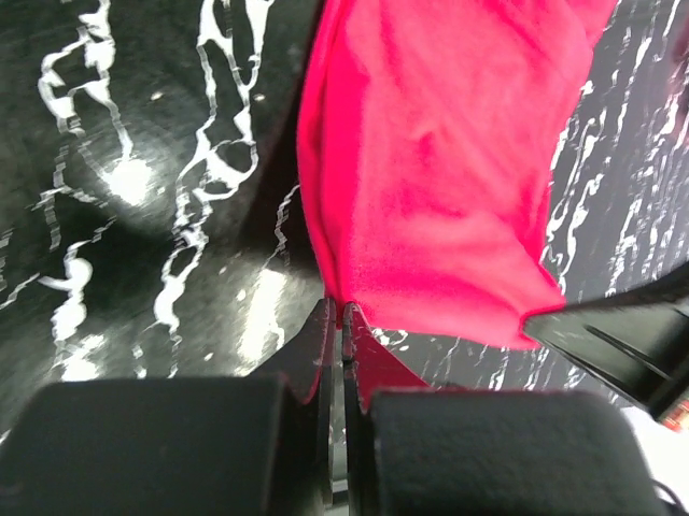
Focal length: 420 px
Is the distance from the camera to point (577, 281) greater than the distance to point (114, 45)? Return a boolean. True
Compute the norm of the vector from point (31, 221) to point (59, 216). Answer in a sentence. A string stretched from point (31, 221) to point (59, 216) would measure 0.8 centimeters.
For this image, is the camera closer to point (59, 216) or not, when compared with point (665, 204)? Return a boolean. True
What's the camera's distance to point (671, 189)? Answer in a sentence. Point (671, 189) is at a depth of 51.0 centimeters.
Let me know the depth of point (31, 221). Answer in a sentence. From the viewpoint of this photo, point (31, 221) is 13.3 centimeters away.
